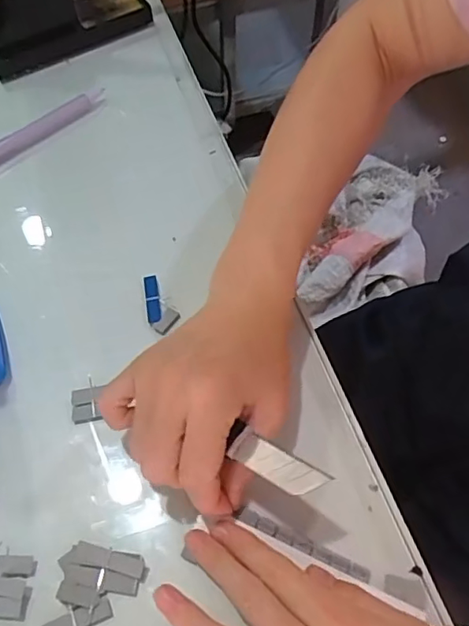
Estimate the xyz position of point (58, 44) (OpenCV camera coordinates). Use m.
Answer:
(-0.162, -0.245, 0.510)

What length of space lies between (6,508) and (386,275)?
768 millimetres

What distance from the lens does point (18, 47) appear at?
49.8 cm

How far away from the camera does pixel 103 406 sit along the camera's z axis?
0.297m

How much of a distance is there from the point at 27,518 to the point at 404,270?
0.802 metres

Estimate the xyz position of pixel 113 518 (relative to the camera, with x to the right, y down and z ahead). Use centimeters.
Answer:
(-6.9, 11.7, 30.2)

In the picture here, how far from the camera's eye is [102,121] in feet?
1.583

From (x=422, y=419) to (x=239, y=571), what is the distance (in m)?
0.250

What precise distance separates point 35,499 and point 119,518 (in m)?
0.053

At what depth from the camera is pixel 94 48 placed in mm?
535

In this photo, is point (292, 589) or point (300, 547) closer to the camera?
point (292, 589)

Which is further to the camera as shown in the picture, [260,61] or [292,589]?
[260,61]

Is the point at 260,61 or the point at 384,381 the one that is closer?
the point at 384,381

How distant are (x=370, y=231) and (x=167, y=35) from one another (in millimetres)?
502

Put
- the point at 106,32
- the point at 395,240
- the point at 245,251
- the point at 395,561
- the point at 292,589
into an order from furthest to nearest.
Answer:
the point at 395,240, the point at 106,32, the point at 245,251, the point at 395,561, the point at 292,589

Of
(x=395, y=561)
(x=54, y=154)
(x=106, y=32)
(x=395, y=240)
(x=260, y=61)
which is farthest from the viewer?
(x=260, y=61)

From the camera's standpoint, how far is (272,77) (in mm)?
1579

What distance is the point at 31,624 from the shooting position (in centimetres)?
27.2

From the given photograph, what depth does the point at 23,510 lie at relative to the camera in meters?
0.305

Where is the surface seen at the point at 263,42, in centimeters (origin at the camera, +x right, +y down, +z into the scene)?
(7.3, -70.6, 148.9)

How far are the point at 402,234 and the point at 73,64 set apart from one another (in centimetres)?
62.2

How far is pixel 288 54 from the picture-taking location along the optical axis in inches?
60.86

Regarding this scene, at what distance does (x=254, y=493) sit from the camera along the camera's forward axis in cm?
31.0
